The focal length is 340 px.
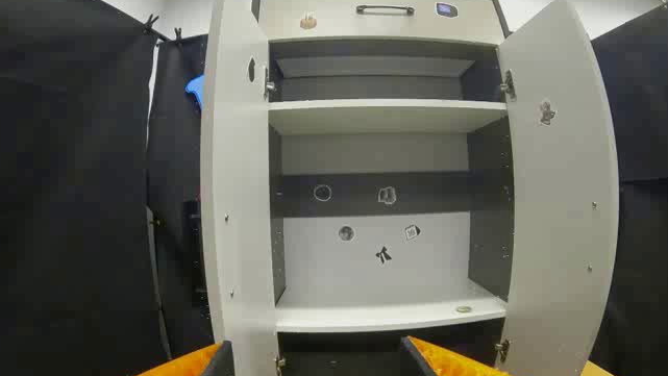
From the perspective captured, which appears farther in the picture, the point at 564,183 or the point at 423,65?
the point at 423,65

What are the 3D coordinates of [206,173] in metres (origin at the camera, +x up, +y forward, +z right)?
(0.017, 0.321, -0.129)

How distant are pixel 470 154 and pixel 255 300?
685 millimetres

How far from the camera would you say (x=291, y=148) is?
859mm

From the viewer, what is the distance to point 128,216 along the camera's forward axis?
983 mm

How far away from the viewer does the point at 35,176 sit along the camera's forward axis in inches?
23.56

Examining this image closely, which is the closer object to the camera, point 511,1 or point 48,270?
point 48,270

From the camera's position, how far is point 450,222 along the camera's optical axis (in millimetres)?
868

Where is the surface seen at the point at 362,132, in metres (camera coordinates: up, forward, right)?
(0.163, 0.854, 0.074)

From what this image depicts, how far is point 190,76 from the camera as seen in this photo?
3.872ft

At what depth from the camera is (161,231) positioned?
1125mm

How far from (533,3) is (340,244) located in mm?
1912

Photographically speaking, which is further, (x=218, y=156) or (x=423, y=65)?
(x=423, y=65)

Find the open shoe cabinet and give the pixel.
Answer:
[385,131]

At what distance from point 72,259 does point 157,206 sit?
45.5 centimetres

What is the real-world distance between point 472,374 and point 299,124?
0.667 m

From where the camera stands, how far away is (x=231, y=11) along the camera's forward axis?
0.369 meters

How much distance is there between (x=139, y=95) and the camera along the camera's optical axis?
1.037m
